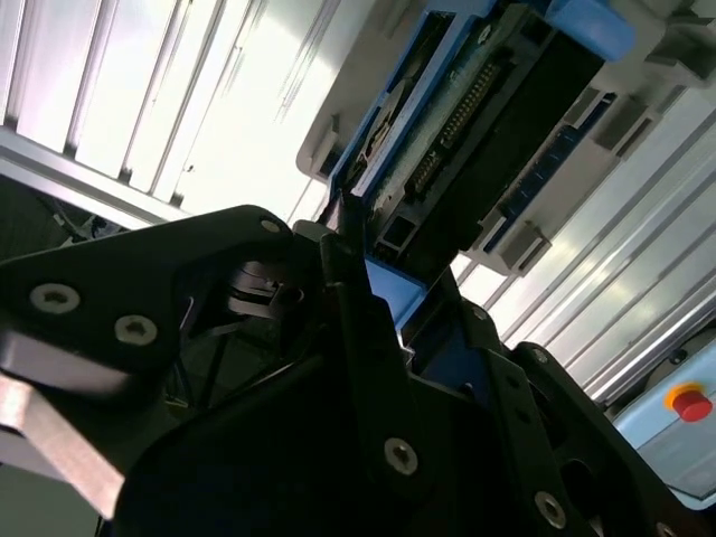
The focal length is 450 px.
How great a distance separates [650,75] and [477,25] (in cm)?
24.4

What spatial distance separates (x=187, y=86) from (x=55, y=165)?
120 mm

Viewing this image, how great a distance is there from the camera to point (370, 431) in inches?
2.58

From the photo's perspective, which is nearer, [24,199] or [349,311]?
[349,311]

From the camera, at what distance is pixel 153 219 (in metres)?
0.352

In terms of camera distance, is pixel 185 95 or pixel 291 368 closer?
pixel 291 368

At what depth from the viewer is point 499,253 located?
0.368m

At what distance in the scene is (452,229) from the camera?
124mm

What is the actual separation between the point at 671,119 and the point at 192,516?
1.307 ft

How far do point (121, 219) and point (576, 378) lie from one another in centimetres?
45.7

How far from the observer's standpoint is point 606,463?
9.3cm

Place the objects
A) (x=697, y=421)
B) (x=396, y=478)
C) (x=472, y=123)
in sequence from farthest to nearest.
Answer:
(x=697, y=421), (x=472, y=123), (x=396, y=478)

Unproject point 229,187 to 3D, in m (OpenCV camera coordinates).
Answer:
(-0.097, -0.061, 0.341)

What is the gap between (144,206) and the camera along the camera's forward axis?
0.345 m

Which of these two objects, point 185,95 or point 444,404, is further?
point 185,95

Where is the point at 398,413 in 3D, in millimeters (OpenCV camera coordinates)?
(7, 24, 71)

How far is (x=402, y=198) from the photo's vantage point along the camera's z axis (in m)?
0.127

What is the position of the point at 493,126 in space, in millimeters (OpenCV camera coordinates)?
(35, -35, 112)

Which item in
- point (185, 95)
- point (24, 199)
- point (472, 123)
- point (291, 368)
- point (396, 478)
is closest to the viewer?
point (396, 478)

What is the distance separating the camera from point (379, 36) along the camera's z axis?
286 mm

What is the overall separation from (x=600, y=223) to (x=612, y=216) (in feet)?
0.035

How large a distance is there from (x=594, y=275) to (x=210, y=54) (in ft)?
1.177

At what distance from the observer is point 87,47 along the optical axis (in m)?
0.287
